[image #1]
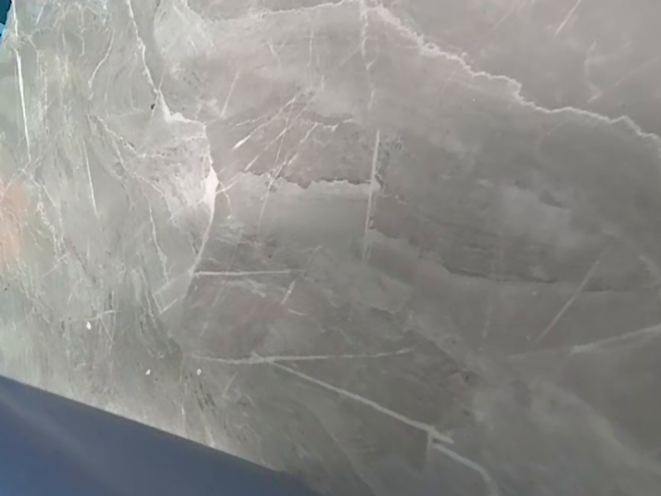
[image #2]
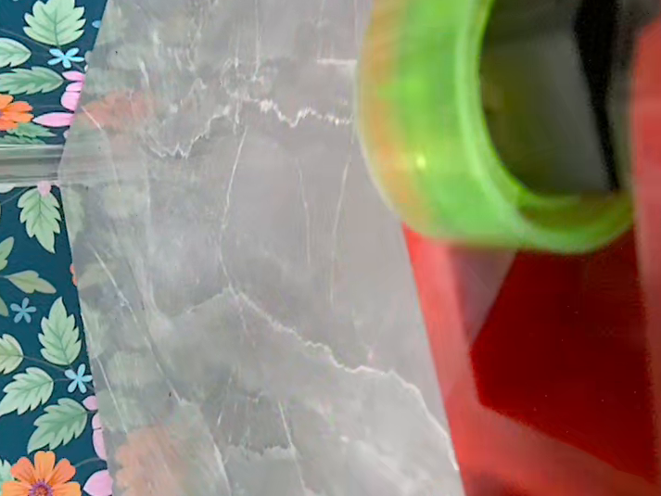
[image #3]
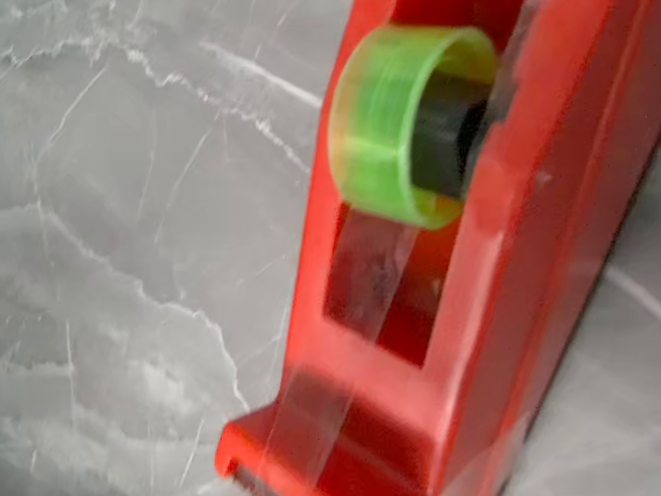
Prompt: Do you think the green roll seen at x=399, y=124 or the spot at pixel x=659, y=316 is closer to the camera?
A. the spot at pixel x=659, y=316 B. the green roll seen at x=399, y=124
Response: B

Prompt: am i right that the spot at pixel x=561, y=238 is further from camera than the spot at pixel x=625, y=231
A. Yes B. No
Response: B

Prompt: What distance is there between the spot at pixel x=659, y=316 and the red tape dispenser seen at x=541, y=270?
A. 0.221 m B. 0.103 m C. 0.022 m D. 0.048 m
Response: D

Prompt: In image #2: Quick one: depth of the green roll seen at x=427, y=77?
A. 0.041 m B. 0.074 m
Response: B

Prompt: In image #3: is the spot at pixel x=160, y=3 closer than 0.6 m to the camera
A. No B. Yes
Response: B

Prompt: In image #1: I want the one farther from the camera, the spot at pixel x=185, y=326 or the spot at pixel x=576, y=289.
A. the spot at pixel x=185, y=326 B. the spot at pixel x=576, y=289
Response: A

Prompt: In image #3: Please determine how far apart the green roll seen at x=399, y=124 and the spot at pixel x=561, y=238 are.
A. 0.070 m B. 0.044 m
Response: B

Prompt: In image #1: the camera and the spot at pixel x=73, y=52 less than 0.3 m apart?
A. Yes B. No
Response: B

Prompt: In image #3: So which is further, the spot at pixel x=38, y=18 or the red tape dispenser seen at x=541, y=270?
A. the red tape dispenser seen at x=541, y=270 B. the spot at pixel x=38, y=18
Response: B

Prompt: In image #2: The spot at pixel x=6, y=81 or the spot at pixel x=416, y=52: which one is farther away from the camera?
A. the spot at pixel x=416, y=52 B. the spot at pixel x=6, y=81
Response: B

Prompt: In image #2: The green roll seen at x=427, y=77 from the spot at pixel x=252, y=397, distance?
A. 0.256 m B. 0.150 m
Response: A

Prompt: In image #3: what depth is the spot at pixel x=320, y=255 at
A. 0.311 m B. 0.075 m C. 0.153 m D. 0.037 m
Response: C

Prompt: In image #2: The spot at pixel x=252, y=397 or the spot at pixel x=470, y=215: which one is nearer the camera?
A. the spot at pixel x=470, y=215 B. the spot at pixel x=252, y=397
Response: A

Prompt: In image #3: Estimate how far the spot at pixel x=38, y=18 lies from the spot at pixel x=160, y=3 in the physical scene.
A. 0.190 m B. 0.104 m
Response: B

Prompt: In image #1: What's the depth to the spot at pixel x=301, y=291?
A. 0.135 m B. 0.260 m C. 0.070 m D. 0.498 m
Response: B

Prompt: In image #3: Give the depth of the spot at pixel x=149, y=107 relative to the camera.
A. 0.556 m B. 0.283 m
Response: B

